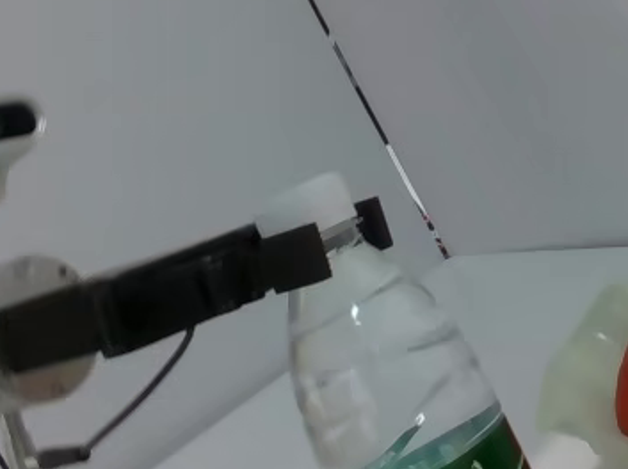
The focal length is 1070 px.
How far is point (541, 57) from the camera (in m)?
0.779
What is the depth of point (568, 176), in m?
0.821
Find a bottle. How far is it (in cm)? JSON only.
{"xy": [406, 423], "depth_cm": 40.8}
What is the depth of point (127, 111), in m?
0.904
